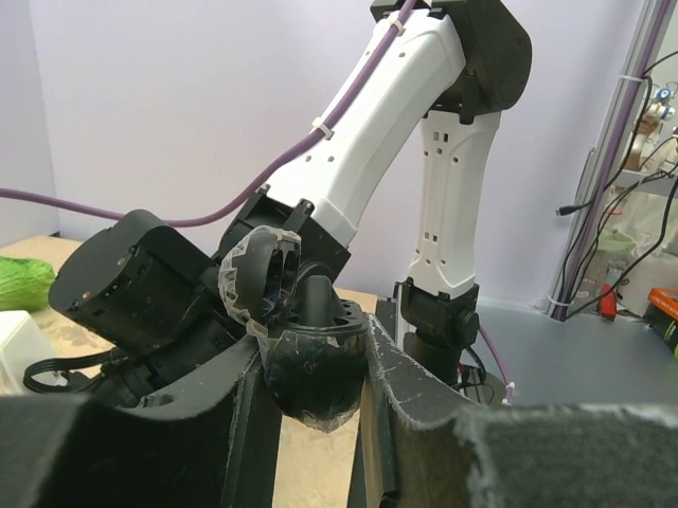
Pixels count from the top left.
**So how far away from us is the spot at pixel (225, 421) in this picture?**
6.5 cm.

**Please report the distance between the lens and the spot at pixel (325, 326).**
11.6 cm.

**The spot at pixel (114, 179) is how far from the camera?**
82.3 cm.

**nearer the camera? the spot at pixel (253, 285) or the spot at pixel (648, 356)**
The spot at pixel (253, 285).

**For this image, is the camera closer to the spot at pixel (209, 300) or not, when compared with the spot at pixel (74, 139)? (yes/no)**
Yes.

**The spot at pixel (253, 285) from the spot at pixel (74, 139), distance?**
89.5 cm.

